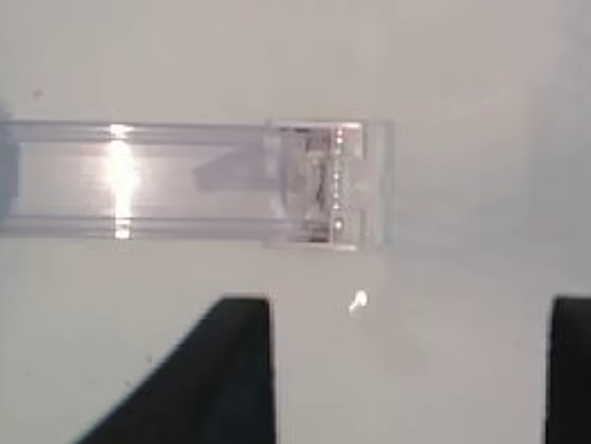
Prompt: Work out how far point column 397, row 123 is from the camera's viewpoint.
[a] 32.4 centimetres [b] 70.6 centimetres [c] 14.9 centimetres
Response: a

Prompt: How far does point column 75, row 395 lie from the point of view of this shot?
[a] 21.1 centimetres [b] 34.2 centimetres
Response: b

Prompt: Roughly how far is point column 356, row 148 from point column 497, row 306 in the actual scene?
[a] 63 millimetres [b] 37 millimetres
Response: a

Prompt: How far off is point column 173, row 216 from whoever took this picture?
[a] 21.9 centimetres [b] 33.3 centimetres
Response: b

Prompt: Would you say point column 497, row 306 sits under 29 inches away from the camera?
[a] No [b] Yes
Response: b

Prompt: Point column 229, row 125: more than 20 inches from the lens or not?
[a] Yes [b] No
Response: b

